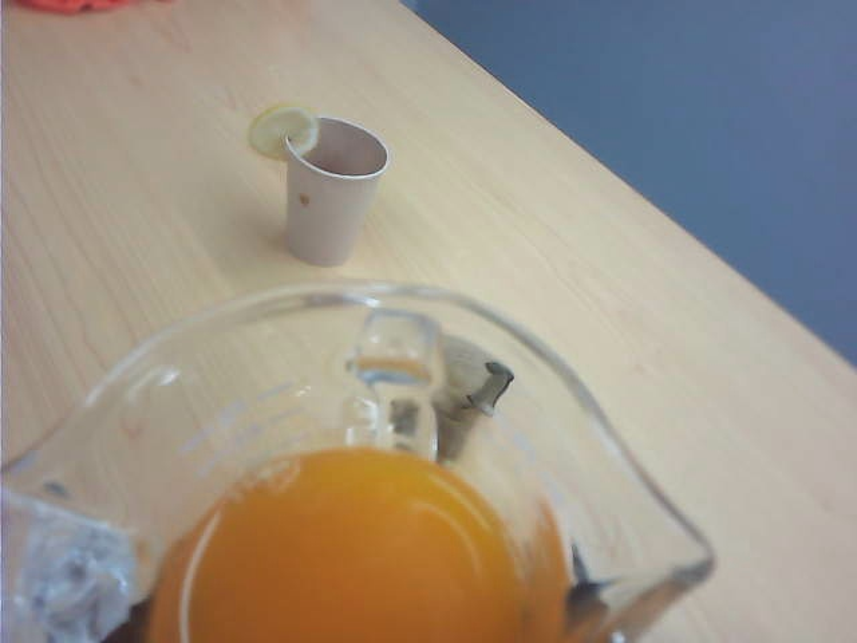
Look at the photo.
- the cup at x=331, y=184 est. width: 60 mm
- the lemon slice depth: 409 mm
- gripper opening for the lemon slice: 47 mm
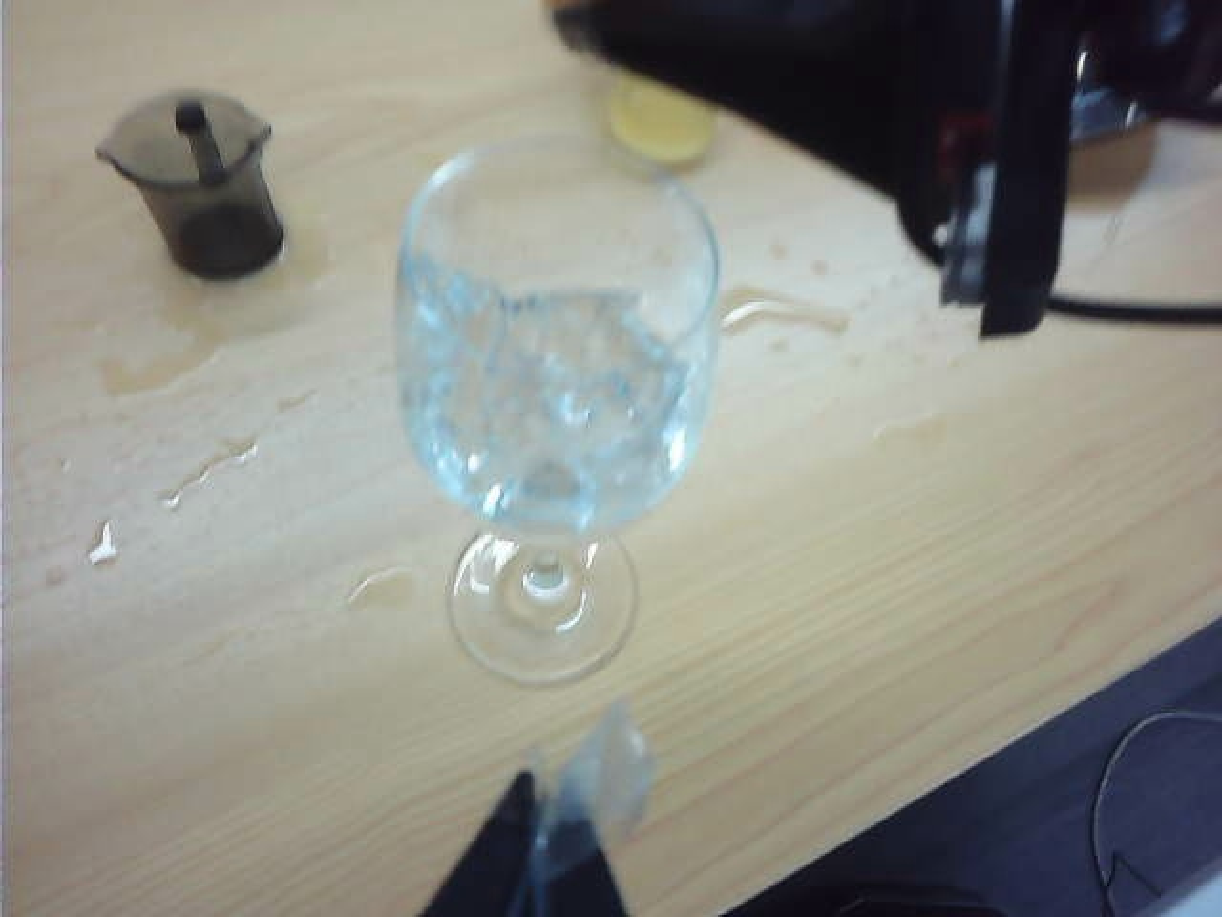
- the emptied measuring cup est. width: 61 mm
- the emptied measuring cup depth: 387 mm
